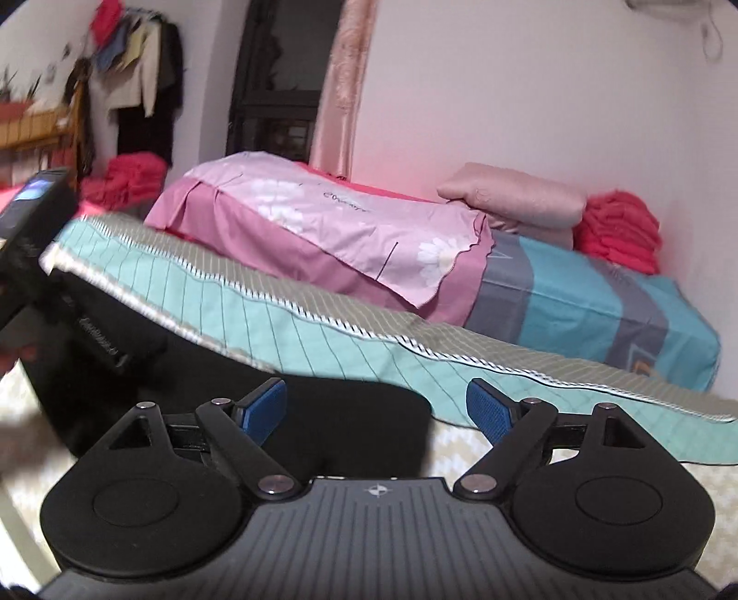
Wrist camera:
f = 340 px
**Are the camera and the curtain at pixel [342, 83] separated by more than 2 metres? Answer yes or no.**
No.

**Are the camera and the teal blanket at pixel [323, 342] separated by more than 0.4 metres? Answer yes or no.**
No.

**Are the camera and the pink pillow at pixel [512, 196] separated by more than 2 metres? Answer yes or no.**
No.

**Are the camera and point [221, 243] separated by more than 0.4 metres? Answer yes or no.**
Yes.

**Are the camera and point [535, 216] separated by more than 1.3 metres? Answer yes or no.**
No.

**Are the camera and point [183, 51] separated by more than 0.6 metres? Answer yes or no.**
Yes.

